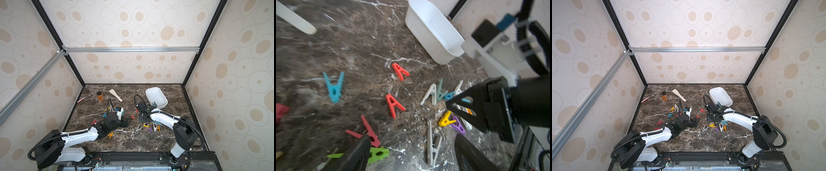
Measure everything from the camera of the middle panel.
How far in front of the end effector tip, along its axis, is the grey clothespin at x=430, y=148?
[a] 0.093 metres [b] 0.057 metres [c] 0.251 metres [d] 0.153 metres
[b]
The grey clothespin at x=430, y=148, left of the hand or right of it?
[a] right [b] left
[a]
